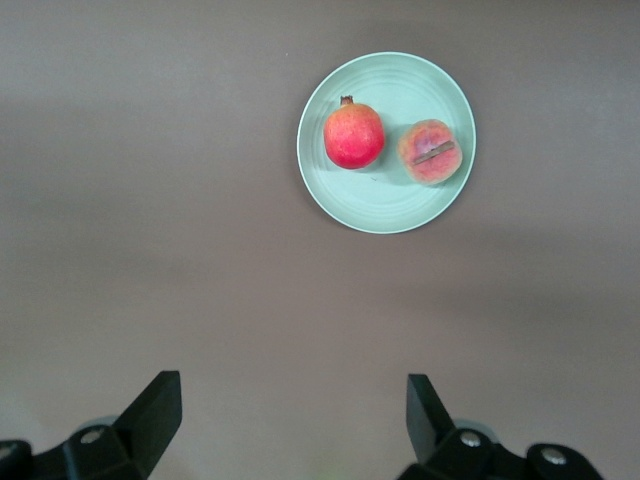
[request] How wide is the plate, so I know how far to open the claw?
[reply] 22.8 cm
[request] What's the minimum gripper opening that fits around the red-yellow fruit located at (430, 152)?
[reply] 6.4 cm
[request] How about the pomegranate located at (354, 132), does it exceed 5 cm across?
[reply] Yes
[request] Find the depth of the red-yellow fruit located at (430, 152).
[reply] 45.4 cm
[request] Could you figure out which of the plate and the pomegranate located at (354, 132) is farther away?
[reply] The plate
